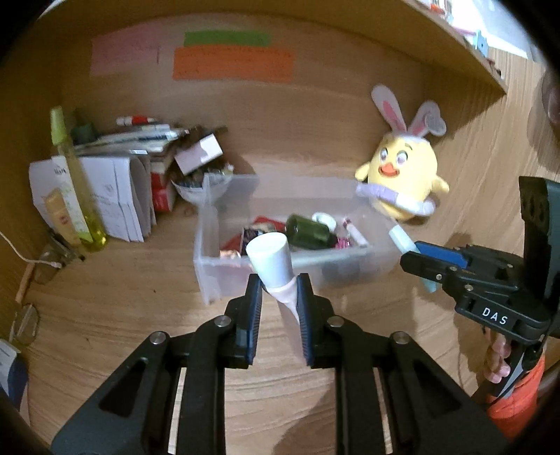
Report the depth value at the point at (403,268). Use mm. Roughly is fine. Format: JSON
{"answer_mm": 160}
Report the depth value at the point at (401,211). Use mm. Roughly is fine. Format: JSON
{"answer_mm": 354}
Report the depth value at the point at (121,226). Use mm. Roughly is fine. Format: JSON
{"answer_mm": 251}
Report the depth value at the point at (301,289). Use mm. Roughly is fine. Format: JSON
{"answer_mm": 103}
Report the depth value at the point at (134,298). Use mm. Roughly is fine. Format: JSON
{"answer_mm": 206}
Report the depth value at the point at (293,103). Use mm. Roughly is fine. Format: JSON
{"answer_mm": 349}
